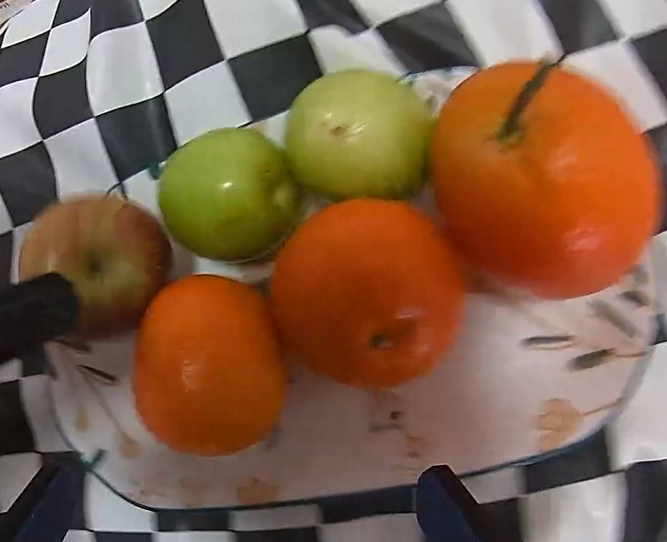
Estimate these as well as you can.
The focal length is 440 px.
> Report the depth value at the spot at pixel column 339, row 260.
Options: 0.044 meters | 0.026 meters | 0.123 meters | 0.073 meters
0.123 meters
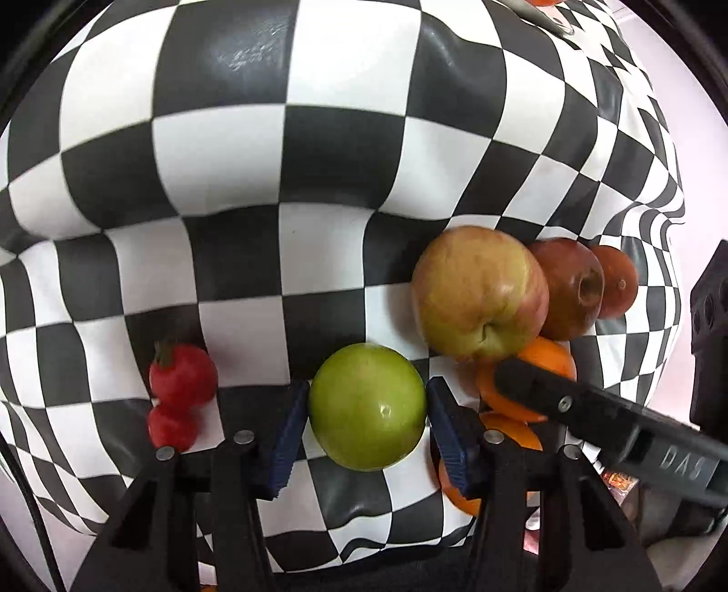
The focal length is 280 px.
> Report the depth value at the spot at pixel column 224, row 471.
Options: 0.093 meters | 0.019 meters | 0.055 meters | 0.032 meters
0.055 meters
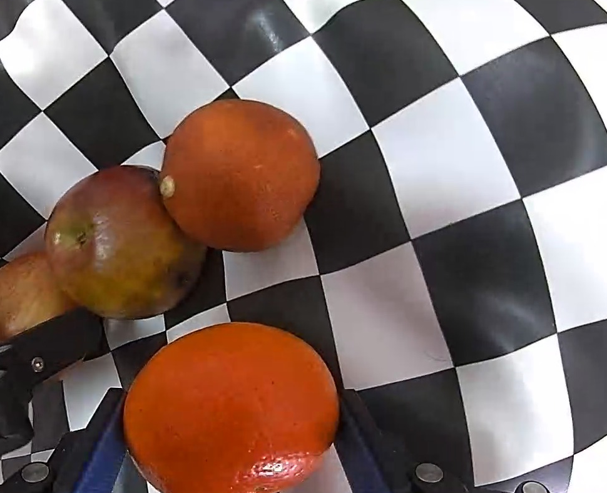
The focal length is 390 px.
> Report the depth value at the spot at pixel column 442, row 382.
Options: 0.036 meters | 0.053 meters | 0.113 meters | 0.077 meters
0.113 meters
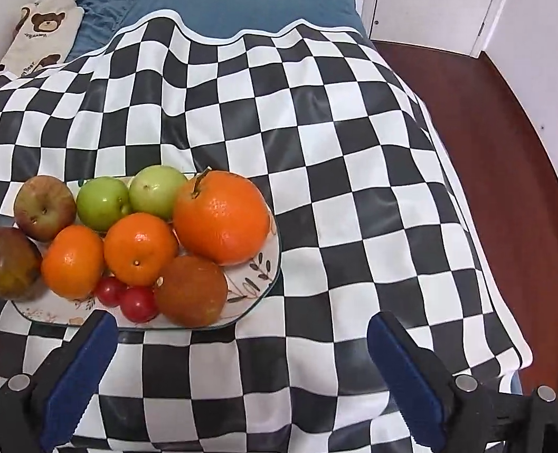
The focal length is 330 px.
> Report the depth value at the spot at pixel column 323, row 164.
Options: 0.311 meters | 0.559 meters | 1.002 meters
0.311 meters
